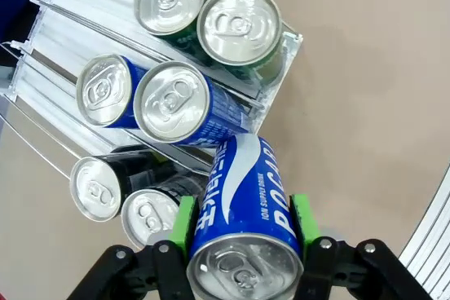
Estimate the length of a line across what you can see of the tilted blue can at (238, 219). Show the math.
Real span ≈ 4.1 cm
Edge pixels: (198, 219), (291, 219)
Span in the image = 291 − 198 = 93 px
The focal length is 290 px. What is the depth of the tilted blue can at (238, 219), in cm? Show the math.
Depth = focal length × real span / span in the image = 290 × 4.1 / 93 = 12.8 cm
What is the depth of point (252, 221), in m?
0.11
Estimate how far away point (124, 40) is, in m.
0.33
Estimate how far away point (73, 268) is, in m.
0.35
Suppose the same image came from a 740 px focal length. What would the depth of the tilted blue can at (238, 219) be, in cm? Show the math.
Depth = focal length × real span / span in the image = 740 × 4.1 / 93 = 32.6 cm
